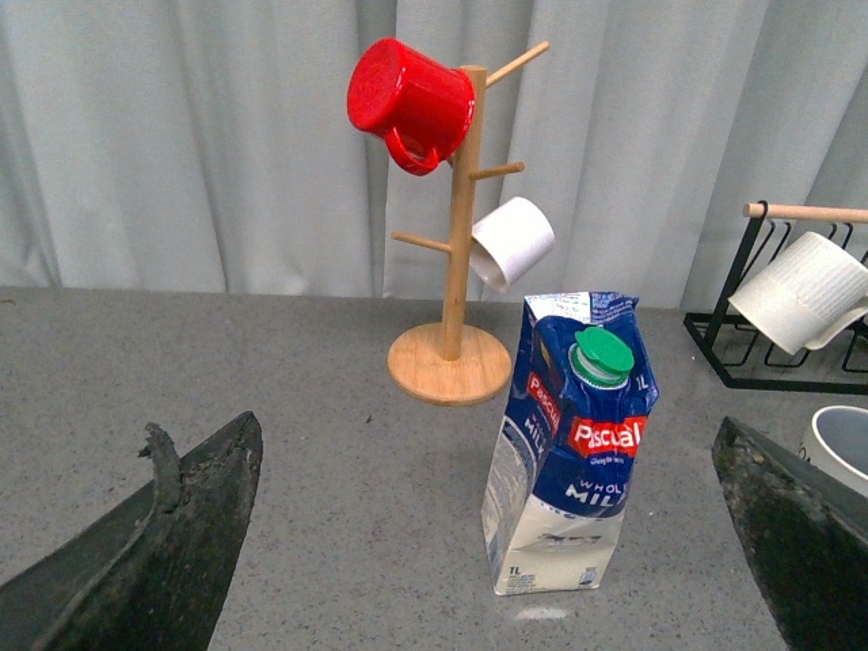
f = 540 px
**Question:** Please work out how wide the red mug is. Roughly is fine. Answer in a sentence.
**Answer:** The red mug is approximately 9cm in width.

**Question:** Quick one: the wooden mug tree or the red mug, which is farther out from the camera? Answer in a sentence.
**Answer:** As for the red mug and the wooden mug tree, the farther away is the wooden mug tree.

